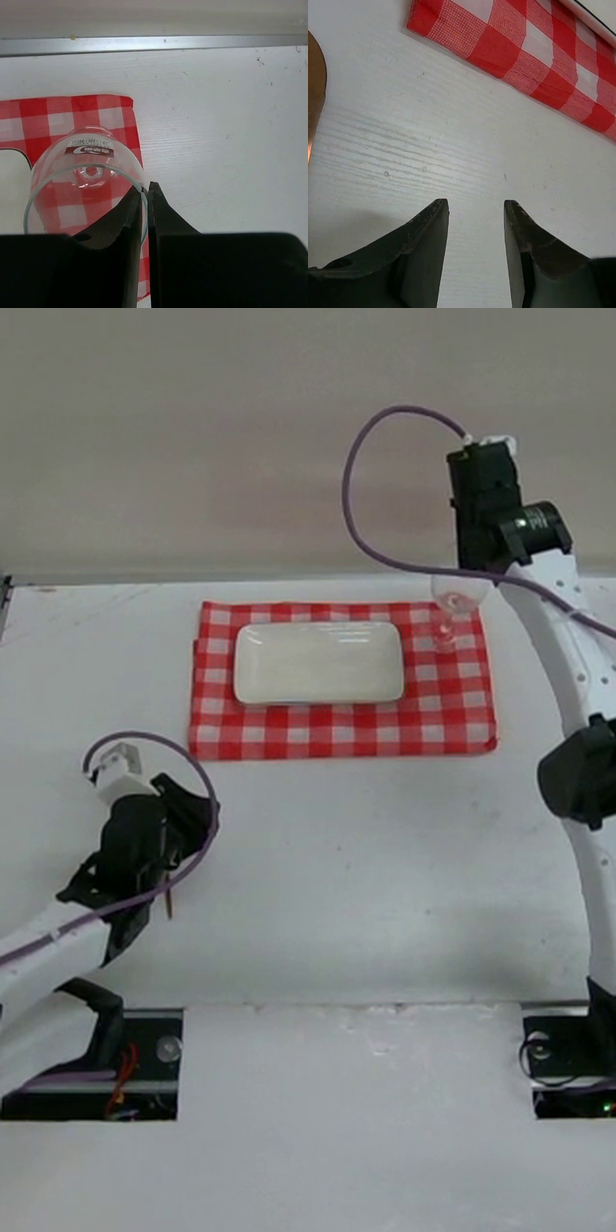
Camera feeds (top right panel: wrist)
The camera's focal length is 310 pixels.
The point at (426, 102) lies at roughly 0.205 meters from the camera.
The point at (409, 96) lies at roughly 0.199 meters from the camera.
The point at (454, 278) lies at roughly 0.200 meters from the camera.
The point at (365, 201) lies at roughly 0.177 meters from the camera.
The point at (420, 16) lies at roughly 0.196 meters from the camera.
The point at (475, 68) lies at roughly 0.229 meters from the camera.
